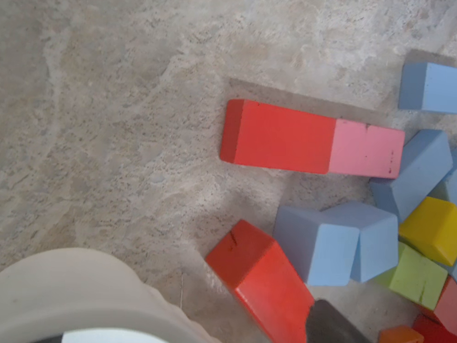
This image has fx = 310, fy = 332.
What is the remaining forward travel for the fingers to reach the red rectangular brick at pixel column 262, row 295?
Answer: Roughly 2.9 centimeters.
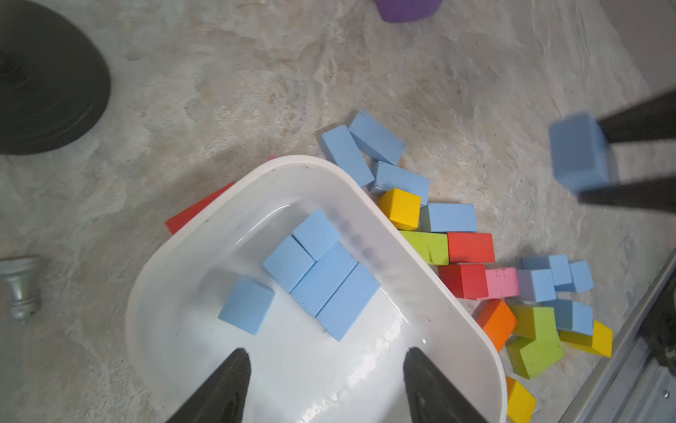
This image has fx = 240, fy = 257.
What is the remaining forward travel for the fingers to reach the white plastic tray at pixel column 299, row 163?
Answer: Roughly 9.6 centimeters.
